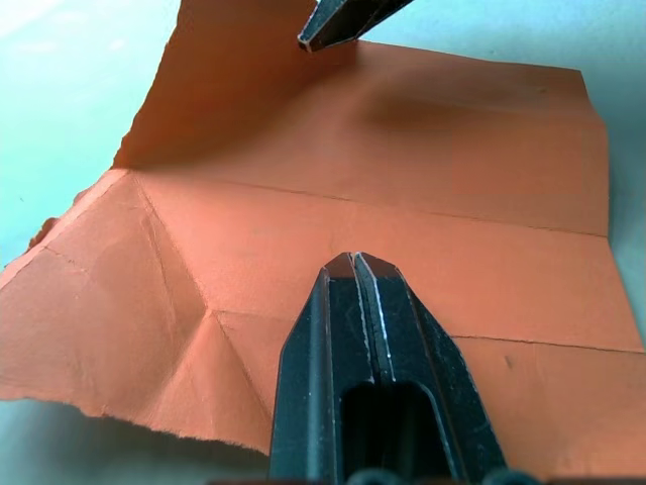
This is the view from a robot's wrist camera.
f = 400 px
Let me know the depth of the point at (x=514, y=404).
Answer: 85 millimeters.
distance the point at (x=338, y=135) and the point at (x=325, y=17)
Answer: 36 millimeters.
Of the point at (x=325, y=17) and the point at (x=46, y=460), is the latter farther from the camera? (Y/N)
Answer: N.
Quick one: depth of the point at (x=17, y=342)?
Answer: 76 millimeters.
